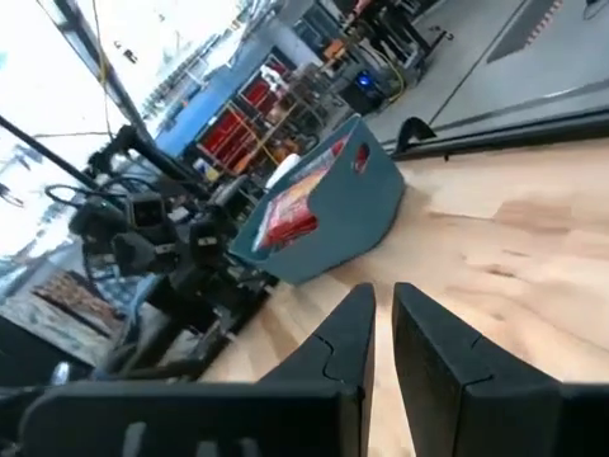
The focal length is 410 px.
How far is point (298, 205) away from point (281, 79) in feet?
18.336

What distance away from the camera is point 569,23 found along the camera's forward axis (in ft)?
9.127

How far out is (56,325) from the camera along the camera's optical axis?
523.8cm

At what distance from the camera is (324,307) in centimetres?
54.9

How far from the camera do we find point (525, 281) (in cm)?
29.4

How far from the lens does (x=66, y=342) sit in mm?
5039

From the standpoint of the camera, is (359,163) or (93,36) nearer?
(359,163)

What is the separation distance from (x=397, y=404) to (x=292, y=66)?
591.0 centimetres

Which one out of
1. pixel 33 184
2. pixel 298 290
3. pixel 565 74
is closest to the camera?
pixel 298 290

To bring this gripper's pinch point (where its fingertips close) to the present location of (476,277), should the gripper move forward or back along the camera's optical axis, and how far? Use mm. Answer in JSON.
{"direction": "forward", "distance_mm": 236}

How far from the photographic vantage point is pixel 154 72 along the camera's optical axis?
5.022 m

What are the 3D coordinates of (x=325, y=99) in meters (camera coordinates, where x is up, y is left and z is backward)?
(1.842, -0.315, -5.887)

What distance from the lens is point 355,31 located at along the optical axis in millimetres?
5329

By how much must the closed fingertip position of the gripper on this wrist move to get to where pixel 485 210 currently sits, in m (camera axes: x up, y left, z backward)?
(0.038, -0.162, -0.292)

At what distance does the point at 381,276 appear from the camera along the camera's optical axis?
1.582ft

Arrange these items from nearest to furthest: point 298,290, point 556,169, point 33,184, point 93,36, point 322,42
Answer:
1. point 556,169
2. point 298,290
3. point 93,36
4. point 33,184
5. point 322,42

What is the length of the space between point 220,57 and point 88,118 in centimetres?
181.3

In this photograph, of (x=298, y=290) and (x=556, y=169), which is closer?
(x=556, y=169)

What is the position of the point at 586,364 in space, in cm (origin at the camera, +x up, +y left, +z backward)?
(-7.8, -16.0, -21.6)

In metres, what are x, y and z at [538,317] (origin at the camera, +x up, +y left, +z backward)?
(-0.061, -0.160, -0.263)

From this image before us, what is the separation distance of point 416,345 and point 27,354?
4.866 metres

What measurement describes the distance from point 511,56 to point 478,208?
138.21 inches

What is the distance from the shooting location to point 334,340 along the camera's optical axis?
71mm

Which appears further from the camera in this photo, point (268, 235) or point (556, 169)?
point (268, 235)

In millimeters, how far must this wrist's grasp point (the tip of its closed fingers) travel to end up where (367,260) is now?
439

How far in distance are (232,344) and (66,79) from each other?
14.294 feet

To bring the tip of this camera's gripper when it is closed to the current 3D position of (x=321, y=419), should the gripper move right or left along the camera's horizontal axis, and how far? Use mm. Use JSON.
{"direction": "left", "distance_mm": 20}
